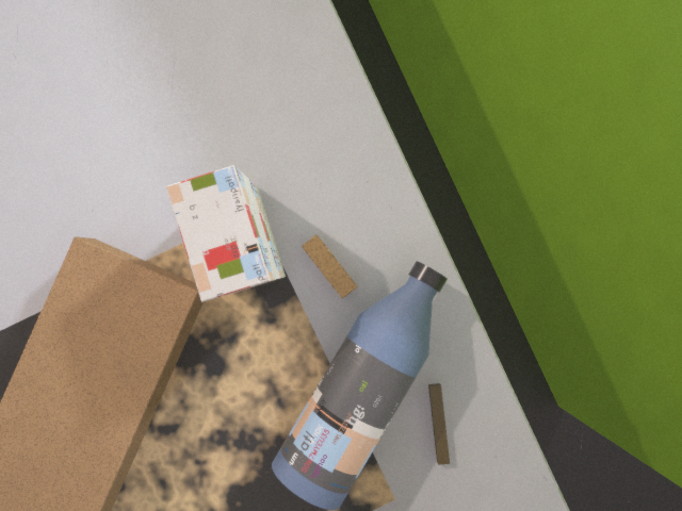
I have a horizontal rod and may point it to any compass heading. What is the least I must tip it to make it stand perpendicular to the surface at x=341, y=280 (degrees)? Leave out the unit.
90
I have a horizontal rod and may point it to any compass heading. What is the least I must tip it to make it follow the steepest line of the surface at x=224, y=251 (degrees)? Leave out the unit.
0
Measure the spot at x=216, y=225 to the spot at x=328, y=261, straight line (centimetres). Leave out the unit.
13
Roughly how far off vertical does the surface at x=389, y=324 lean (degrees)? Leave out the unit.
56
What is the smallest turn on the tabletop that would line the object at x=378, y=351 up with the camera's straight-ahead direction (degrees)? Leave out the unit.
30
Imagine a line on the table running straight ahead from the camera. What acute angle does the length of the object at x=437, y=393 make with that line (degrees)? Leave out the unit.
6
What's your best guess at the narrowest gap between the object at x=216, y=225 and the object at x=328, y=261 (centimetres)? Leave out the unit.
2
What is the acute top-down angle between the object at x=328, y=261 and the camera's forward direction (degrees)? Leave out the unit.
38
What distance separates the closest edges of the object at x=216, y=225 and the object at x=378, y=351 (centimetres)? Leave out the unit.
7
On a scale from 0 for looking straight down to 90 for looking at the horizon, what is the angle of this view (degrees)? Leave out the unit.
1
